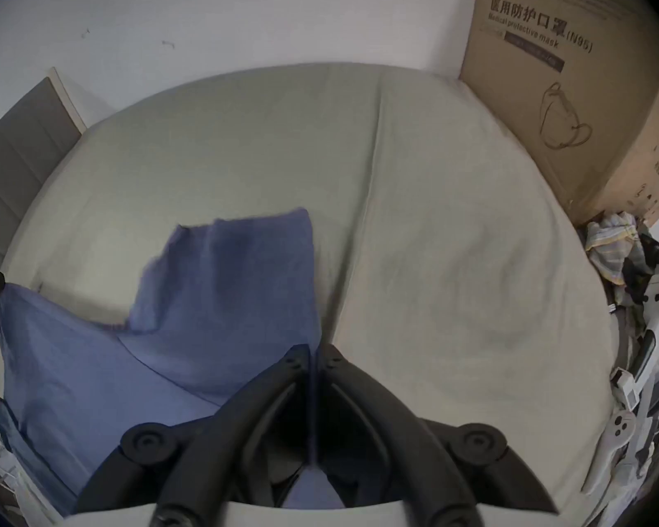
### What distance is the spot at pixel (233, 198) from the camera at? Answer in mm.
around 251 mm

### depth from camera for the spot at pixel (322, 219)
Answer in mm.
around 237 mm

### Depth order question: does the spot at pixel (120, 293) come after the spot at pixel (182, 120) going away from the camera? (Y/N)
N

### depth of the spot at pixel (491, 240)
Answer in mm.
around 230 mm

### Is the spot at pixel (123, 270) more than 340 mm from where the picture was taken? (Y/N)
N

